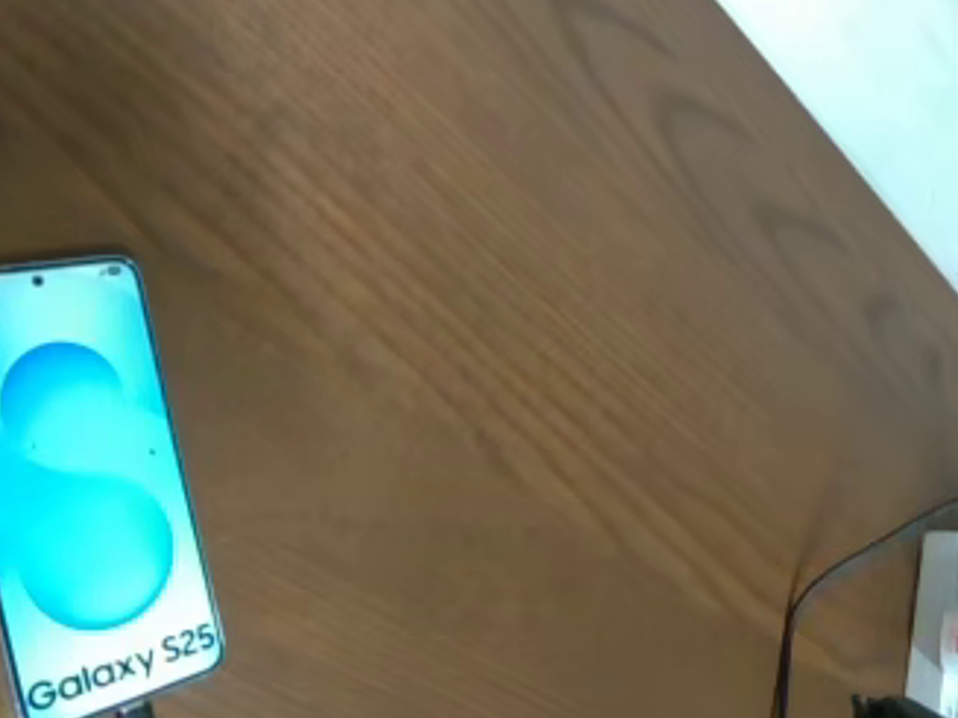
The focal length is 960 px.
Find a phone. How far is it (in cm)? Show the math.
Position in the image: (39, 329)
Opposite edges: (24, 263), (126, 700)
Span in the image = √((126 − 24)² + (700 − 263)²) = 449 px
True span ≈ 14.5 cm
Distance from the camera = focal length × true span ÷ span in the image = 960 × 14.5 ÷ 449 = 31.0 cm
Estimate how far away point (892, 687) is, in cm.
62.4
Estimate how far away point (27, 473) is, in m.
0.299
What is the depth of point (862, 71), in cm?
60.3
